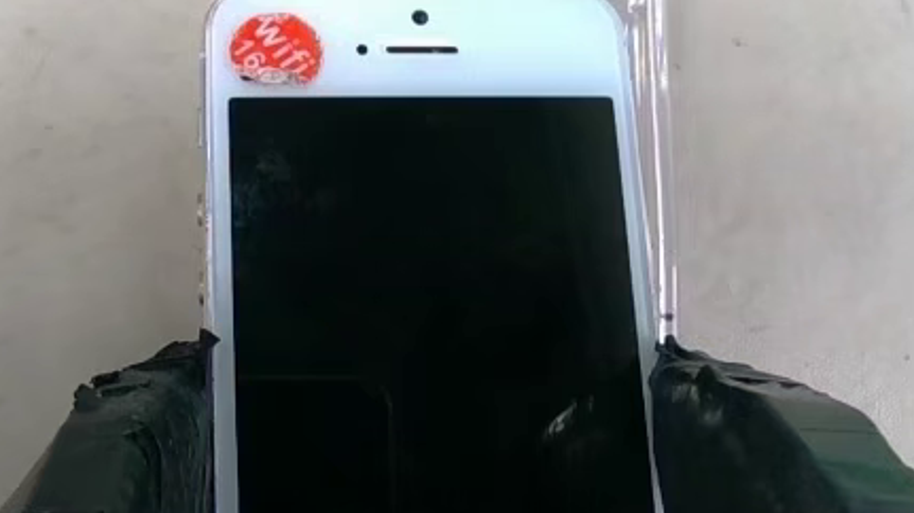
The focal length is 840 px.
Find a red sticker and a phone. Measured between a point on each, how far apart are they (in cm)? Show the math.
Red sticker: pixel (276, 47), depth ≈ 10.7 cm
Phone: pixel (450, 138), depth ≈ 10.6 cm
Gap across the image ≈ 2.5 cm
Depth gap = 10.7 - 10.6 = 0.1 cm
Total distance = √(gap across the image² + depth gap²) = √(2.5² + 0.1²) = 2.5 cm
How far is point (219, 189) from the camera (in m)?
0.103
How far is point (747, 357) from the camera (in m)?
0.122
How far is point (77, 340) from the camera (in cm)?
11.2
